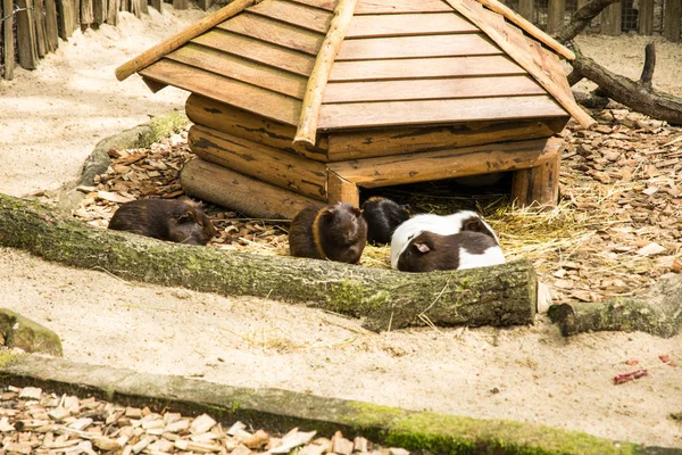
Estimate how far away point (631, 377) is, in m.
8.086
